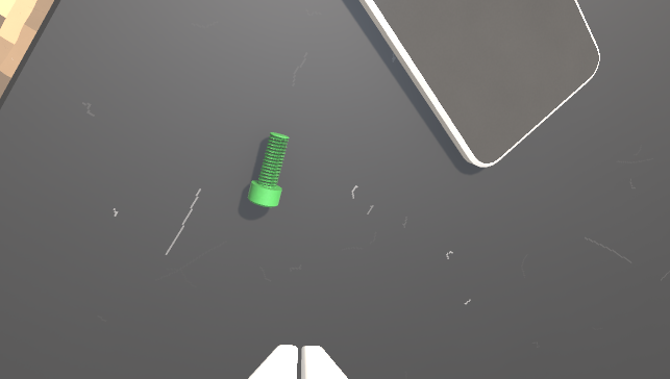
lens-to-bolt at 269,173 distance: 0.18 metres
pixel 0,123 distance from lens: 0.16 metres
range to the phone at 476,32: 0.20 metres
